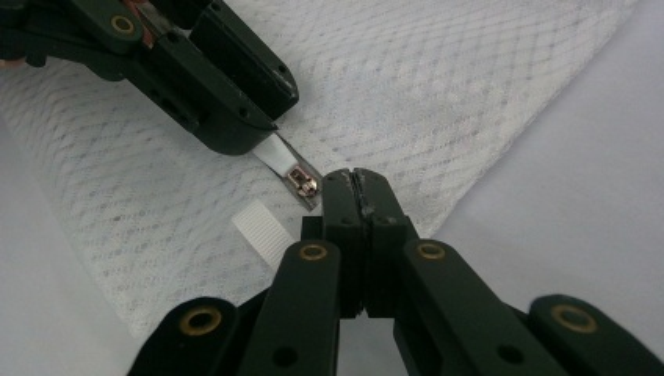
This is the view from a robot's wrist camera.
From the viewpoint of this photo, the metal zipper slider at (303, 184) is 0.115m away.
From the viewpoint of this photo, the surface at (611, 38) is 0.122m away.
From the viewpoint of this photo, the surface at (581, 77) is 0.119m away.
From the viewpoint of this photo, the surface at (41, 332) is 0.123m away.
